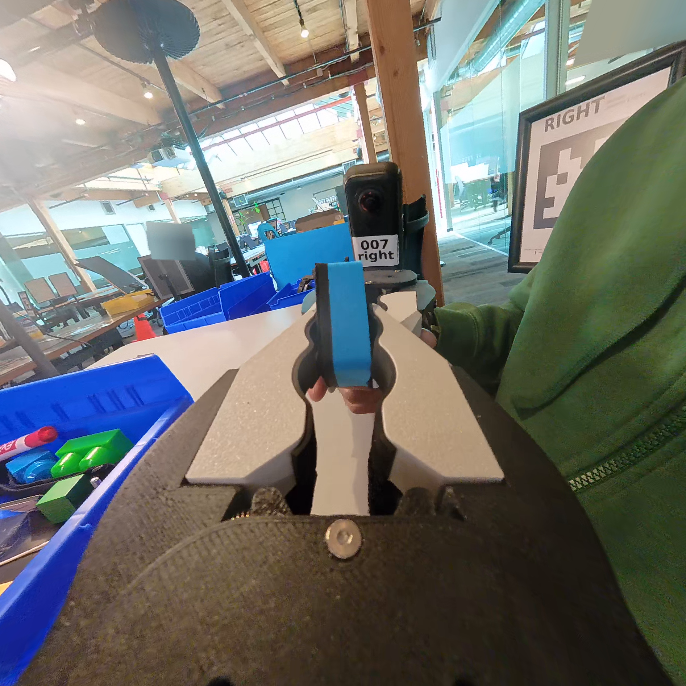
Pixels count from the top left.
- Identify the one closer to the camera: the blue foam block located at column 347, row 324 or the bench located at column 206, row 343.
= blue foam block
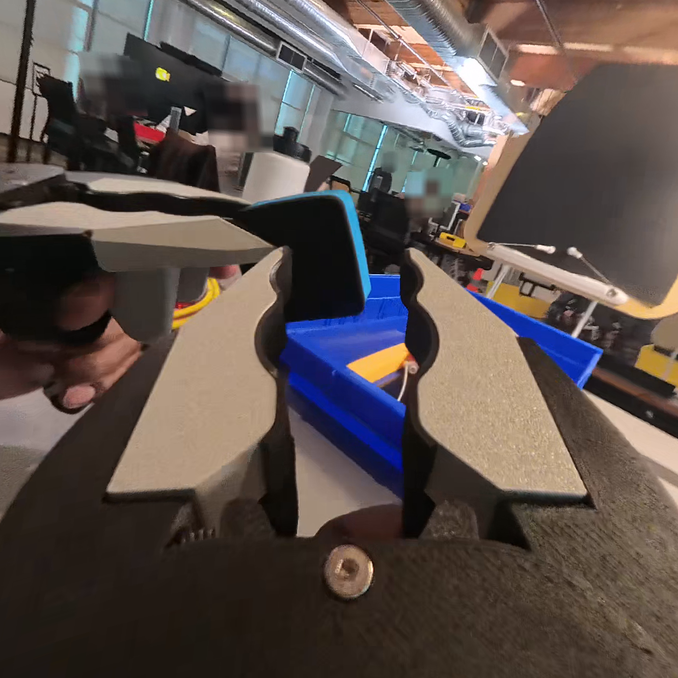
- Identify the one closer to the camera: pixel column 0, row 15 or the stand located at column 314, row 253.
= stand located at column 314, row 253
